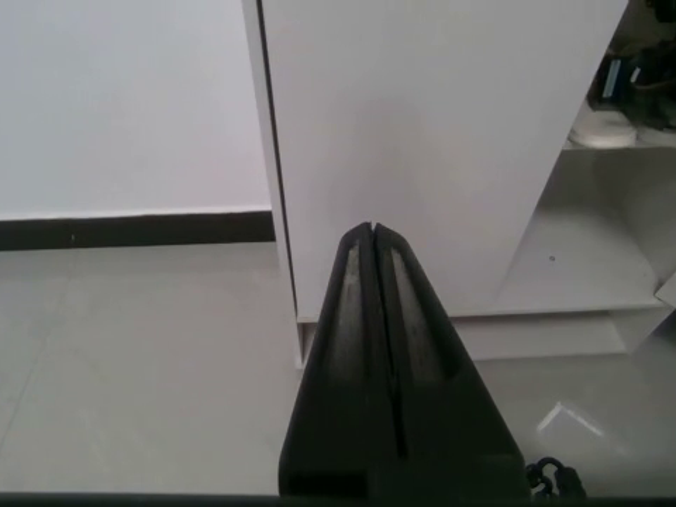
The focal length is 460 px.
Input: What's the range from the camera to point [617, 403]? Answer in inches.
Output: about 23.8 in
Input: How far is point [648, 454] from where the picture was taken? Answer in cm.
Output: about 56.8 cm
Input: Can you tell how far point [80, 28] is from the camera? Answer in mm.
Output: about 501 mm
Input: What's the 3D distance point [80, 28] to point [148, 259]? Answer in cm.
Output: about 33.9 cm
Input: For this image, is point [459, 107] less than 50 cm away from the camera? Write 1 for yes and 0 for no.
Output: 1
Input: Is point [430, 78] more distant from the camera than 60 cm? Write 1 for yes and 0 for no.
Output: 0
